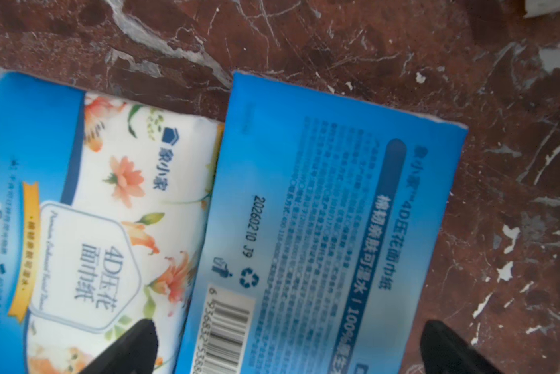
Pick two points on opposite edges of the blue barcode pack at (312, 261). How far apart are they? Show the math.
True size ≈ 8.3 cm
Edge pixels: (205, 237), (422, 287)
Size in the image = √((422 − 205)² + (287 − 237)²) = 223 px
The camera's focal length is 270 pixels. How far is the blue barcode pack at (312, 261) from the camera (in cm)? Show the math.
Distance from the camera = focal length × true size ÷ size in the image = 270 × 8.3 ÷ 223 = 10.0 cm
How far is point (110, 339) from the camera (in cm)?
10.8
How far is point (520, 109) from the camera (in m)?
0.16
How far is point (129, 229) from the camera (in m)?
0.10
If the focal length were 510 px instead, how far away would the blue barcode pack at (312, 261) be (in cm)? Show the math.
Distance from the camera = focal length × true size ÷ size in the image = 510 × 8.3 ÷ 223 = 19.0 cm
